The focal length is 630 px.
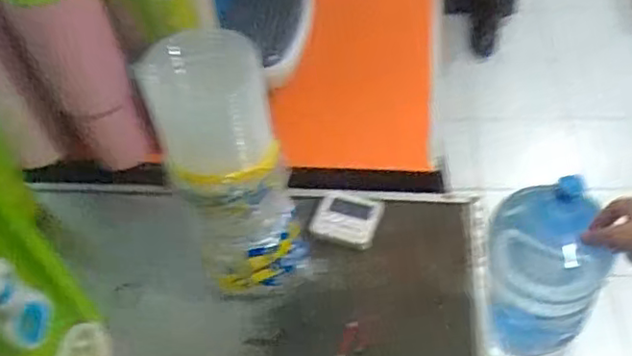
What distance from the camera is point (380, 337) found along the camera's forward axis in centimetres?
67.8

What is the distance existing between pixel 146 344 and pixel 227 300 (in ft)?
0.323

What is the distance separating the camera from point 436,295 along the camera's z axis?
70.4cm

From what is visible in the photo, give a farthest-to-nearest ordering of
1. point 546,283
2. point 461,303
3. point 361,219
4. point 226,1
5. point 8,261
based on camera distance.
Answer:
point 546,283 > point 226,1 > point 361,219 > point 461,303 > point 8,261

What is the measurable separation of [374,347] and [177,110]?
32.7 cm

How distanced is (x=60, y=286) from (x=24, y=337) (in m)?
0.089

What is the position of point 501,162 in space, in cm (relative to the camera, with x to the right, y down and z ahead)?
(68.5, -5.7, 230.1)

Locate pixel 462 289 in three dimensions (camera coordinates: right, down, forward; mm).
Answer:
(168, 127, 707)

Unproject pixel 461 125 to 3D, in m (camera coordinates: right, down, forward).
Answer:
(0.506, -0.179, 2.180)

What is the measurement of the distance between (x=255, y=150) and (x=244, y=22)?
1.922 feet

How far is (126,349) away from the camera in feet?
2.219

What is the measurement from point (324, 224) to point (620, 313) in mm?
1066

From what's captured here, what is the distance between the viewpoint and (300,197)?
0.801 metres

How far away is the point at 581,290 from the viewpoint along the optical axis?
49.05 inches

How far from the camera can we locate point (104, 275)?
2.387 feet

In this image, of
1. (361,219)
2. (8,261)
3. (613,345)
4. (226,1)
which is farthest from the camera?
(613,345)

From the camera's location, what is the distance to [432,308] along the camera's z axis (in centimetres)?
69.7

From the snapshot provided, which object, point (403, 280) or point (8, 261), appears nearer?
point (8, 261)

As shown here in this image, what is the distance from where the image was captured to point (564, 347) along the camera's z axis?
148.0cm

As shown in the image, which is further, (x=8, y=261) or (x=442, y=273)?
(x=442, y=273)

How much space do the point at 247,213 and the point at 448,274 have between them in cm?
27.1

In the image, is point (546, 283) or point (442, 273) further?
point (546, 283)

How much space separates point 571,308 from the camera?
130.7 centimetres
